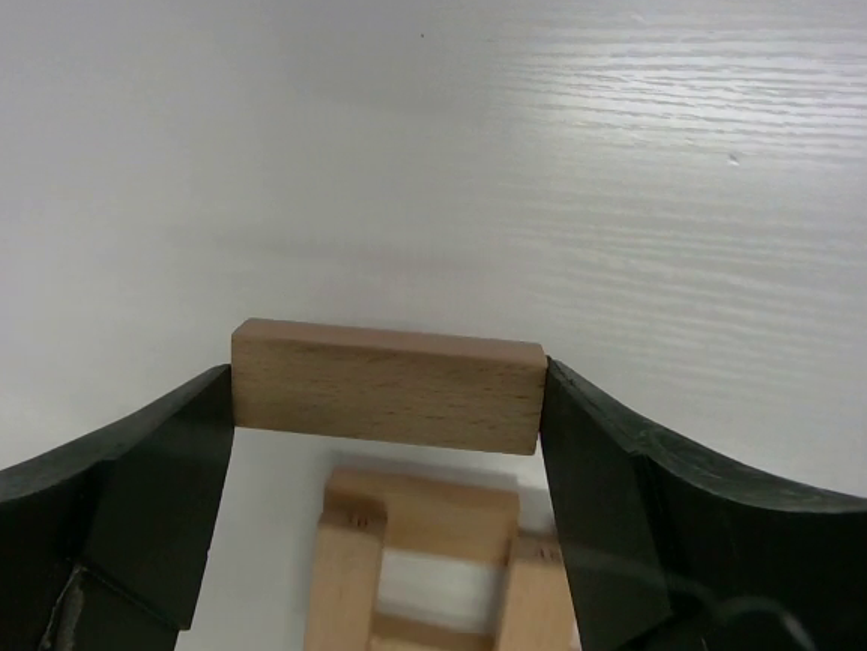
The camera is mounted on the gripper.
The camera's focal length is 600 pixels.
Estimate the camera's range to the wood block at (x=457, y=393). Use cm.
14.1 cm
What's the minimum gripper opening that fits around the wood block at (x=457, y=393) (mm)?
27 mm
